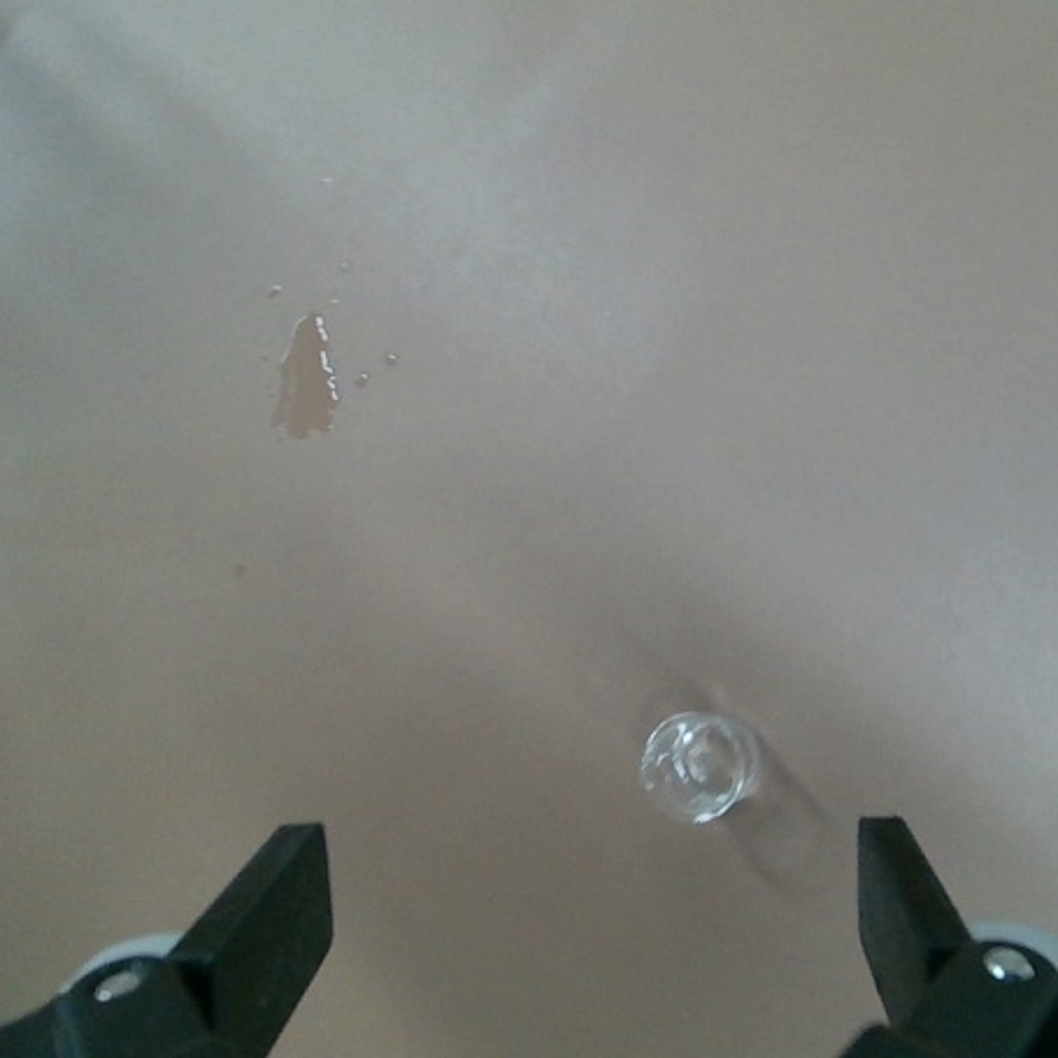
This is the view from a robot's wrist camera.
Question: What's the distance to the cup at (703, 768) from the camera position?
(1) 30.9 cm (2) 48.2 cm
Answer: (2)

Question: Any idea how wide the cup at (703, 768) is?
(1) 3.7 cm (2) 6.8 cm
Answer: (2)

